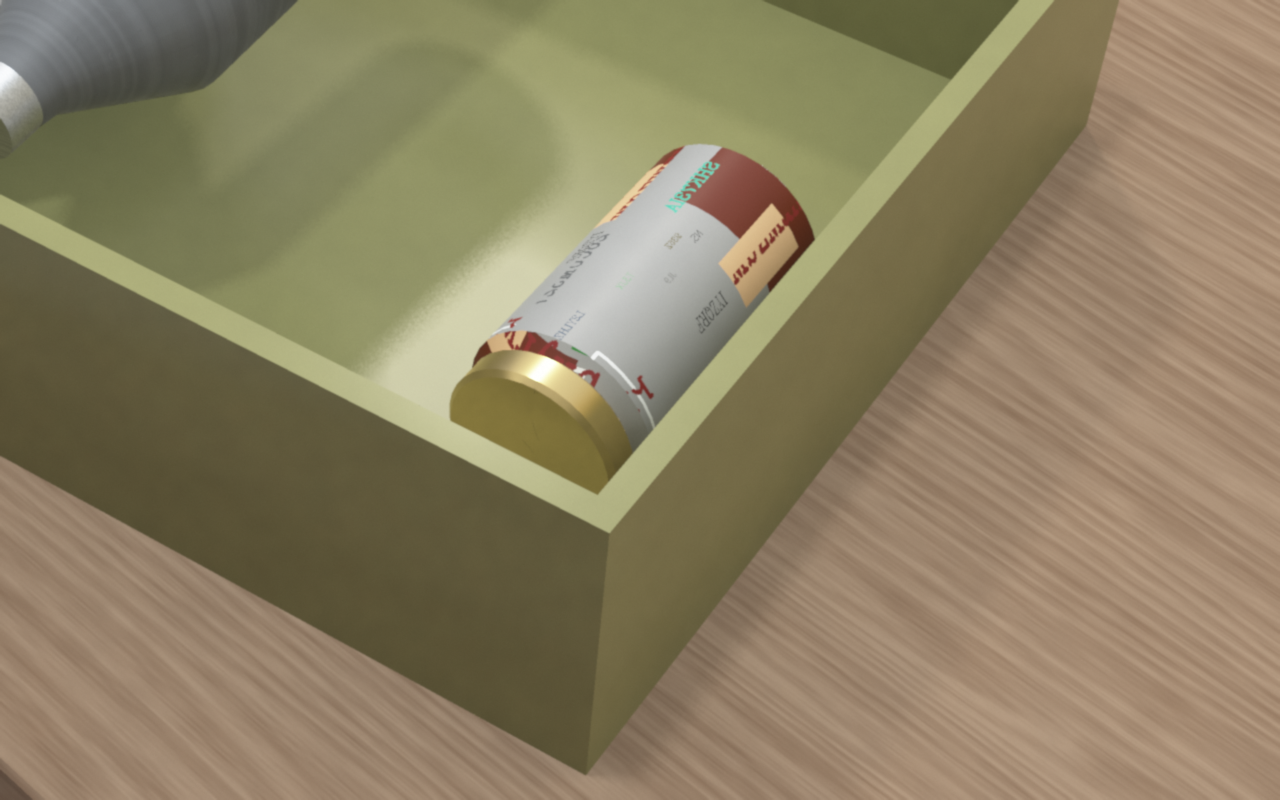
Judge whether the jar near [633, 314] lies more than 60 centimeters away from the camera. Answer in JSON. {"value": true}
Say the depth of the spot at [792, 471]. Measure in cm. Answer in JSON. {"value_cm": 86.7}
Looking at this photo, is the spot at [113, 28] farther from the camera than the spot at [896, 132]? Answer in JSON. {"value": false}
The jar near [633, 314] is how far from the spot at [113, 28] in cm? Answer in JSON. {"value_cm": 19.9}
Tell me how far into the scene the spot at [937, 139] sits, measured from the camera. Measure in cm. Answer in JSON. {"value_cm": 84.8}
